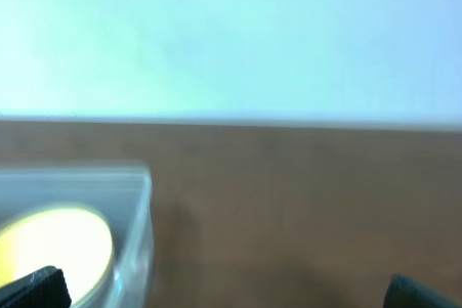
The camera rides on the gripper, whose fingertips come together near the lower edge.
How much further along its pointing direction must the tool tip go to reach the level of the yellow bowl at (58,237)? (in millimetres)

193 mm.

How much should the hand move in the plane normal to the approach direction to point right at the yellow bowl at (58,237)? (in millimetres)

158 mm left, 115 mm down.

